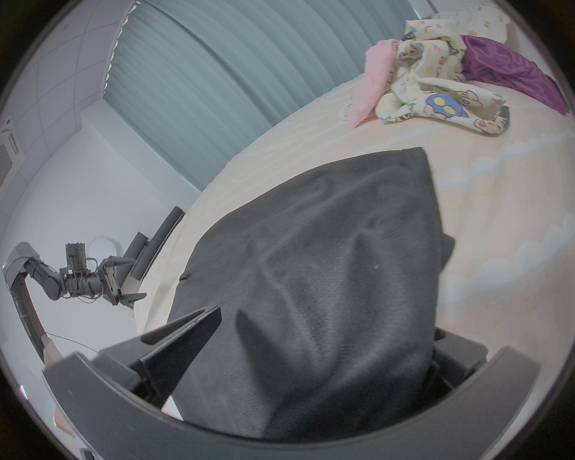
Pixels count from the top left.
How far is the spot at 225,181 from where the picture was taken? 26.3 inches
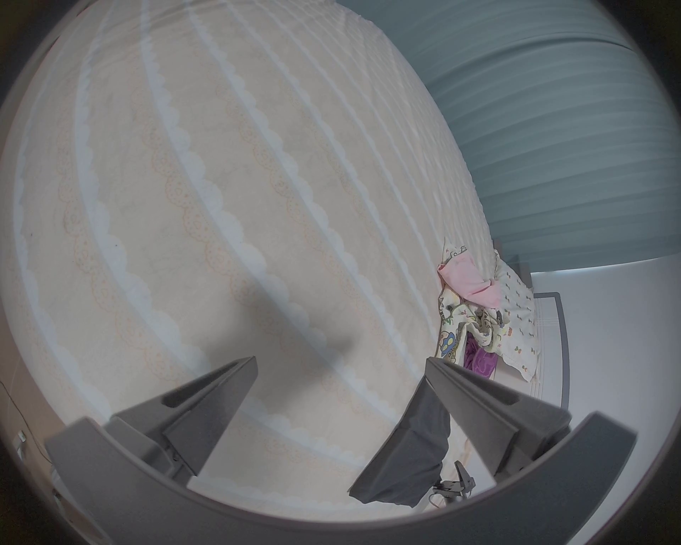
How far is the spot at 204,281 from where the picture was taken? 4.2 inches
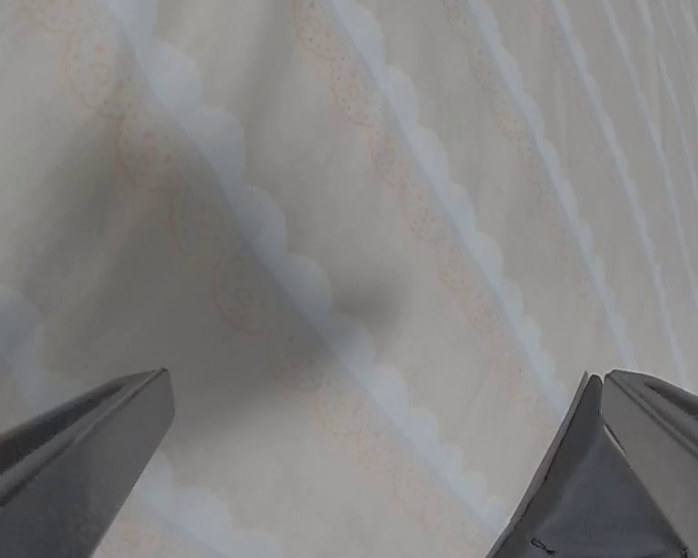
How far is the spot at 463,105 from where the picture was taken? 7.7 inches
